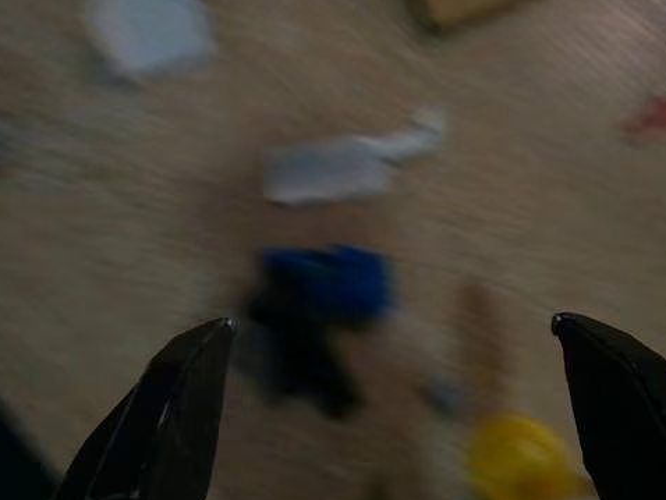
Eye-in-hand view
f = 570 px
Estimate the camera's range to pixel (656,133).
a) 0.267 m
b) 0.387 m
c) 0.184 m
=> c) 0.184 m
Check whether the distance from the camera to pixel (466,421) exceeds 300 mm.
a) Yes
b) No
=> b) No
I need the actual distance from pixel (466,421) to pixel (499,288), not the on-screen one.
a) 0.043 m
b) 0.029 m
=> a) 0.043 m
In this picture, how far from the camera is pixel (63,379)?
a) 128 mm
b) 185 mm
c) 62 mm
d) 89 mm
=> b) 185 mm
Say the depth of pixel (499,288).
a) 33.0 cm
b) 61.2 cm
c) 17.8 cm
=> c) 17.8 cm
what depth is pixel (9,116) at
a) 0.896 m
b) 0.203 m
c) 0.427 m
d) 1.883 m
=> b) 0.203 m
